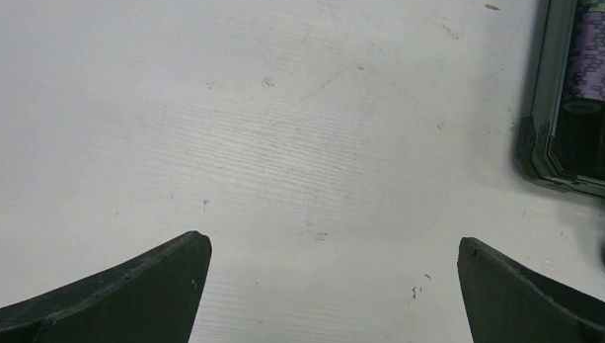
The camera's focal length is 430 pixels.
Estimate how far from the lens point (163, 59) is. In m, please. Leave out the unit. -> 0.323
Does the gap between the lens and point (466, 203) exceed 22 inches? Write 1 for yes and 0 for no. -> 0
